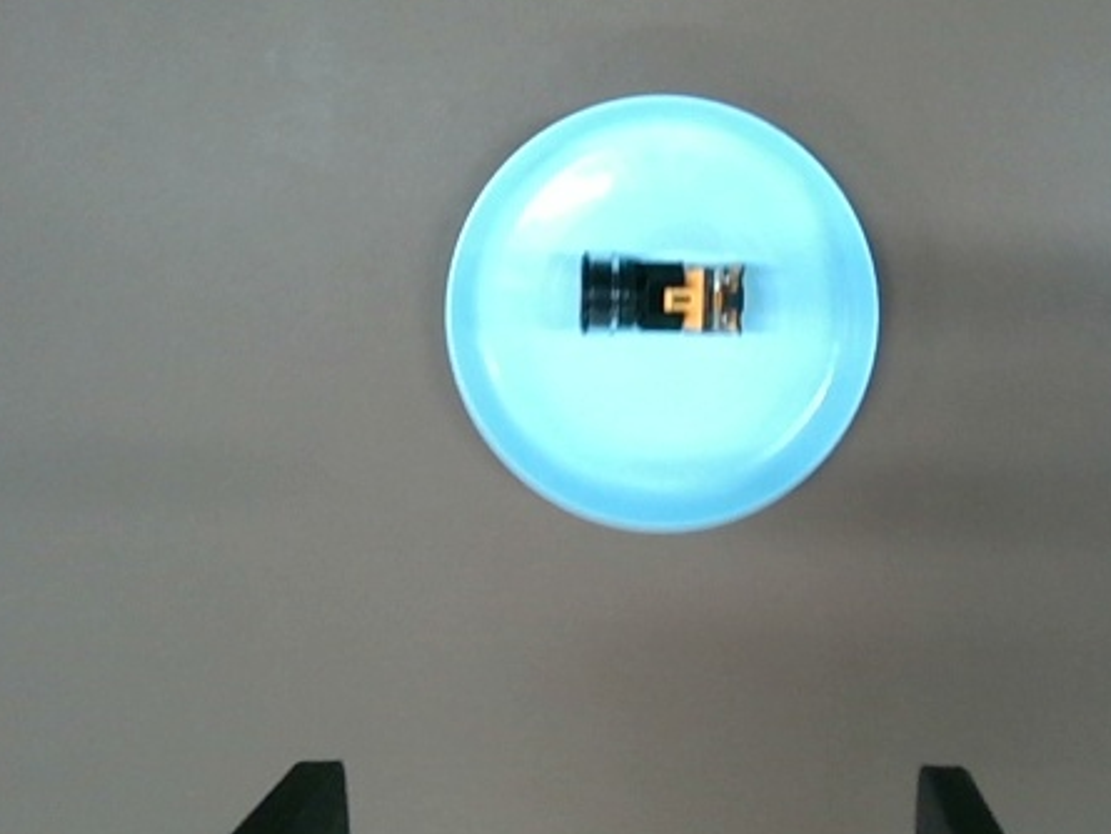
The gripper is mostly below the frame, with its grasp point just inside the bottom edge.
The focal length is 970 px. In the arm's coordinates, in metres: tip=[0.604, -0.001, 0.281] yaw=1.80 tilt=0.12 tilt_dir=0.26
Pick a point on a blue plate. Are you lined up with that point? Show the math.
Blue plate: pixel (642, 430)
Going straight down, the gripper lands at: (666, 462)
Gap right in the image ≈ -0.010 m
Gap up in the image ≈ 0.015 m
Image right, in the arm's axes = (cos(yaw), sin(yaw)) = (cos(1.80), sin(1.80)) = (-0.227, 0.974)
Image up, in the arm's axes = (-sin(yaw), cos(yaw)) = (-0.974, -0.227)
Move = gap right × image right + gap up × image up = -0.010 × (-0.227, 0.974) + 0.015 × (-0.974, -0.227) = (-0.012, -0.013) m
Goal = tip + move = (0.604, -0.001) + (-0.012, -0.013) = (0.592, -0.014) m
Distance to move = √((-0.012)² + (-0.013)²) = 0.018 m
Lined up (within 0.02 m)? 0.018 < 0.02, so yes
